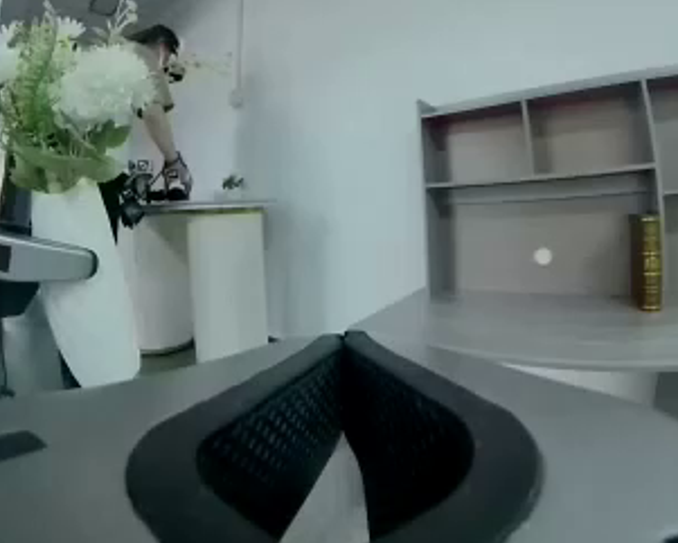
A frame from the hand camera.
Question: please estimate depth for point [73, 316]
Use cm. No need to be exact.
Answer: approximately 25 cm

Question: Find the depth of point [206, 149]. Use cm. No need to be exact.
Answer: approximately 179 cm

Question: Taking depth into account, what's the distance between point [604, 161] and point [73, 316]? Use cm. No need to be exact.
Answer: approximately 108 cm

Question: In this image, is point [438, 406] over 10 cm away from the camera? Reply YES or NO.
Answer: NO

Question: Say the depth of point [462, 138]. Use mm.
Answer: approximately 941 mm

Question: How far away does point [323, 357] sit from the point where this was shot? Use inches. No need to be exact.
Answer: approximately 4 in

